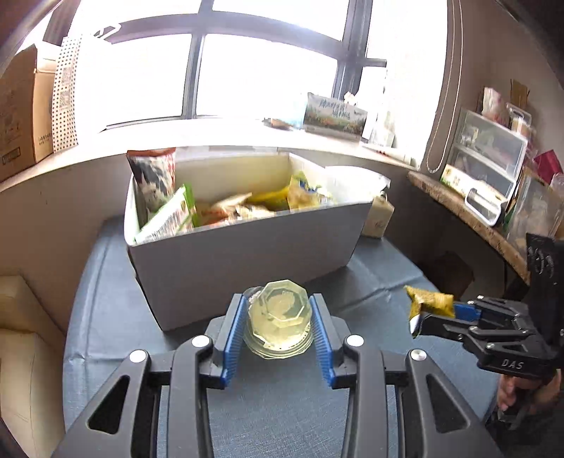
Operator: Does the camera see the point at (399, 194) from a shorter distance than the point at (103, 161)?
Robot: No
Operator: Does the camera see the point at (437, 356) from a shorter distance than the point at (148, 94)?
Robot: Yes
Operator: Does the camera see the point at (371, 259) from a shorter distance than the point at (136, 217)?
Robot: No
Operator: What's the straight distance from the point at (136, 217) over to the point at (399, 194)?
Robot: About 73.7 centimetres apart.
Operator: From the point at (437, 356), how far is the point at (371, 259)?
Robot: Approximately 21.1 centimetres.
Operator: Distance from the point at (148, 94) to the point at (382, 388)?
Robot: Around 105.0 centimetres, point to point.
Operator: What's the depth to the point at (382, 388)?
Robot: Approximately 5.4 centimetres.
